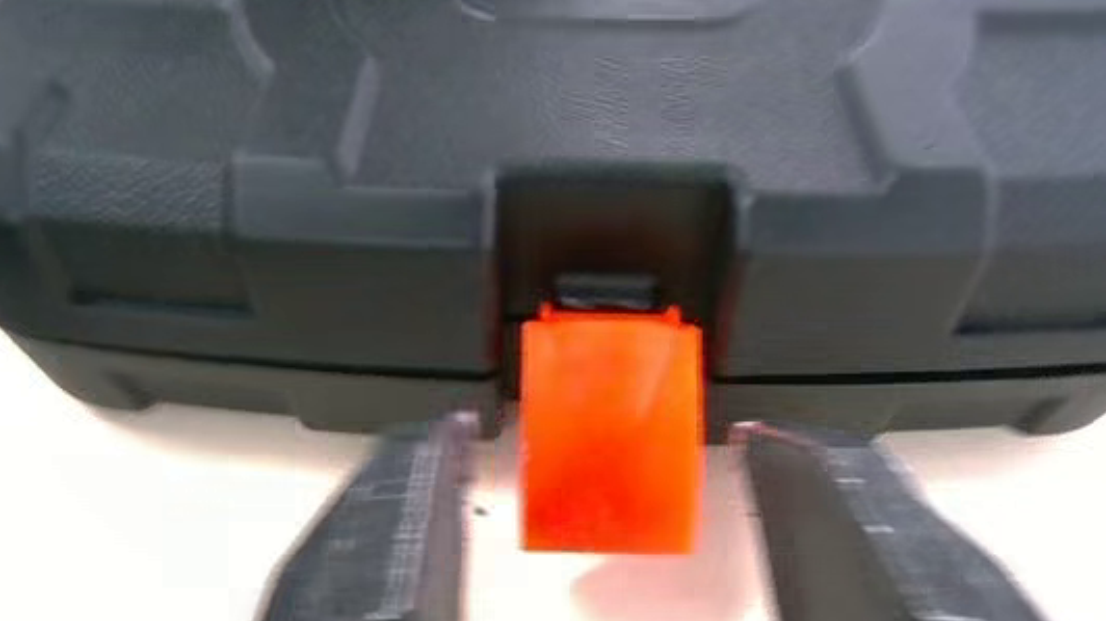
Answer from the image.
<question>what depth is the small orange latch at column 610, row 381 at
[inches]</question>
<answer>The depth is 4.6in.</answer>
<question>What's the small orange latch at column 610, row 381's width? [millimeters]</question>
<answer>About 26mm across.</answer>
